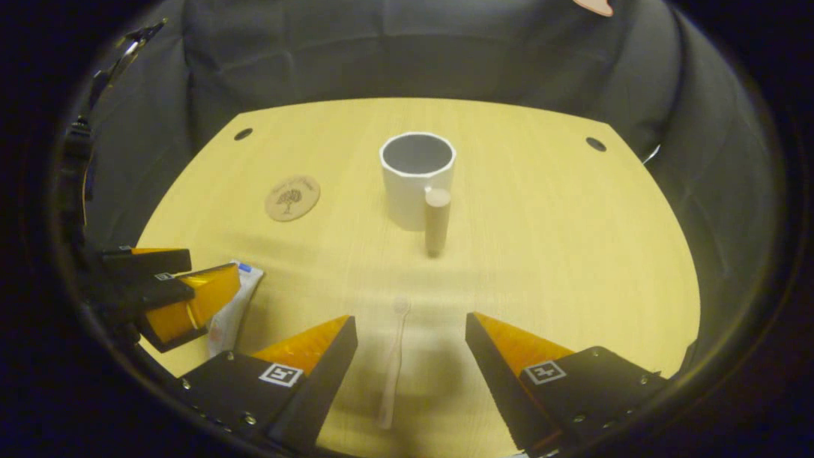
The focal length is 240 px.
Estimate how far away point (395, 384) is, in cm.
17.1
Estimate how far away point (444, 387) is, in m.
0.170
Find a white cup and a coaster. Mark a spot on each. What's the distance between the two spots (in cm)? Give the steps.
White cup: pixel (418, 154), depth ~ 29.1 cm
Coaster: pixel (295, 194), depth ~ 33.7 cm
Gap in the image plane ~ 19.4 cm
Depth gap = 33.7 - 29.1 = 4.6 cm
Straight-line distance = sqrt(gap in the image plane**2 + depth gap**2) = sqrt(19.4**2 + 4.6**2) = 19.9 cm
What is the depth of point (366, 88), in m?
0.577
